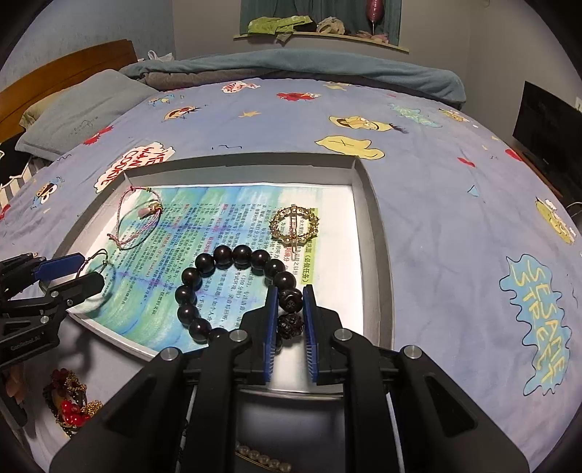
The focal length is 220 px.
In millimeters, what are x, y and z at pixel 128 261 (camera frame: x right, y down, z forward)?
(-145, 21, 166)

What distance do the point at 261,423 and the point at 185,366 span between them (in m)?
0.060

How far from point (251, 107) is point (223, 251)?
0.465 meters

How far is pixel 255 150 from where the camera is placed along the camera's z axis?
29.3cm

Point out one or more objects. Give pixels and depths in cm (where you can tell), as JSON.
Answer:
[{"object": "black bead bracelet", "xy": [203, 264]}, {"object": "pearl strand", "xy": [262, 458]}, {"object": "pillow", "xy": [80, 113]}, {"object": "round gold brooch", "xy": [294, 224], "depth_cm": 18.4}]

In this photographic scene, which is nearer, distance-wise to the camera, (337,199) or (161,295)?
(161,295)

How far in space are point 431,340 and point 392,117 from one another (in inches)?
19.56

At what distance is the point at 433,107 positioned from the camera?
0.588 metres

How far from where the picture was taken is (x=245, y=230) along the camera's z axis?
0.183 metres

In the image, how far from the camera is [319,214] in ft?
0.626

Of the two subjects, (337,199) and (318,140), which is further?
(318,140)

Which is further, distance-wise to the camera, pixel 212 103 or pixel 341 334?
pixel 212 103

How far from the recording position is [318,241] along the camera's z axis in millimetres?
170

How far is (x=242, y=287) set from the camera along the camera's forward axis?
148 millimetres

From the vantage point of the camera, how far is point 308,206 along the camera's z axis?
19.8 cm

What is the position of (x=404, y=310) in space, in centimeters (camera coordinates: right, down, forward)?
(7.6, 4.7, 12.7)

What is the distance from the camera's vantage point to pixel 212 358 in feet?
0.207

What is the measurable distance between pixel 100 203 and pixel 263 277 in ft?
0.750
